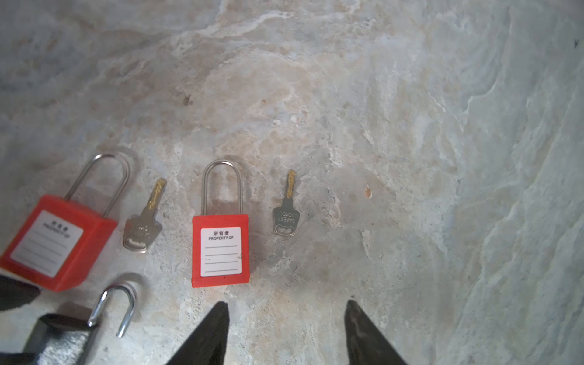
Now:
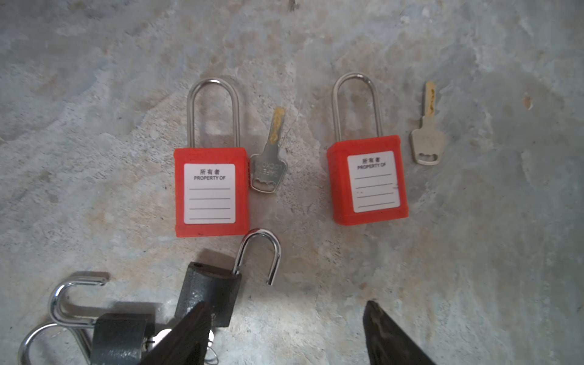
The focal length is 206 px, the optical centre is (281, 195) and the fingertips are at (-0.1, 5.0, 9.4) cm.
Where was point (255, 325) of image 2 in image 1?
out of view
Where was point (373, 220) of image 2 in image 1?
[217, 284]
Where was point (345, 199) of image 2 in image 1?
[194, 264]
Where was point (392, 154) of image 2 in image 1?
[240, 229]
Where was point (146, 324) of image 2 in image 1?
out of view
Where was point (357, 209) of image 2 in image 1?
[204, 274]
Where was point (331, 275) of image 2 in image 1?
[189, 330]
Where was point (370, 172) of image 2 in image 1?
[219, 243]
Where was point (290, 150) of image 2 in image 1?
[167, 215]
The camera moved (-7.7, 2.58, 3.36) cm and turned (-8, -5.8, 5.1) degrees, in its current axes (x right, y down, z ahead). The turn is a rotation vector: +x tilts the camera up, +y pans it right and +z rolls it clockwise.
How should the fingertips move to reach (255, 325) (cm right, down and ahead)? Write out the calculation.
Match in image 1: out of view, so can't triangulate
Depth ≈ 13.2 cm
Right of the camera ≈ -1.7 cm
Down from the camera ≈ 7.8 cm
Offset = (right, down, depth) - fingertips = (-1.7, 7.8, 13.2) - (-0.1, 5.0, 9.4) = (-1.6, 2.8, 3.8) cm
Would the fingertips close on that exact spot? no
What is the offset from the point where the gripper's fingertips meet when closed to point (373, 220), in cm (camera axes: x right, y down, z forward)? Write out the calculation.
Match in image 1: (217, 284)
Lens distortion: small
With the camera's turn undone = (217, 284) rotated by (8, 5.8, -5.1) degrees = (248, 254)
Disparity in x = 248 - 373 = -125 px
Pixels from centre = 248 - 281 = -33 px
Depth = (focal length * move right - pixels from centre * move ahead) / disparity = (206 * (-7.7) - (-33) * 3.36) / (-125) = (-1586.2 - (-110.88)) / (-125) = -1475.32 / (-125) = 11.8 cm
Right of the camera = (x - centre x) * depth / focal length = (373 - 281) * 11.8 / 206 = 5.3 cm
Down from the camera = (y - centre y) * depth / focal length = (220 - 195) * 11.8 / 206 = 1.4 cm
Offset = (right, down, depth) - fingertips = (5.3, 1.4, 11.8) - (-0.1, 5.0, 9.4) = (5.4, -3.6, 2.4) cm
Would the fingertips close on that exact spot? no
